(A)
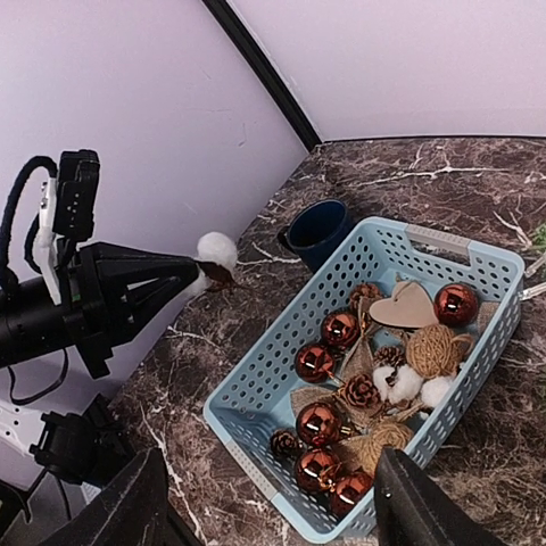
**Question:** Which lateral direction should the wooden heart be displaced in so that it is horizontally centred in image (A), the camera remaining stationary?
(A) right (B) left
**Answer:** (B) left

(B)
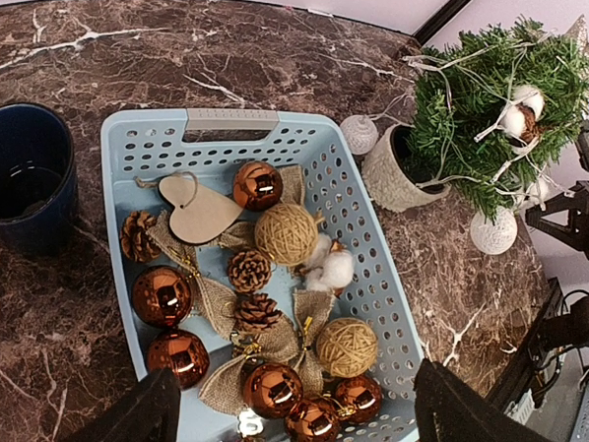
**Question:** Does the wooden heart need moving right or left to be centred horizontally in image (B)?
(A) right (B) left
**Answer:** (A) right

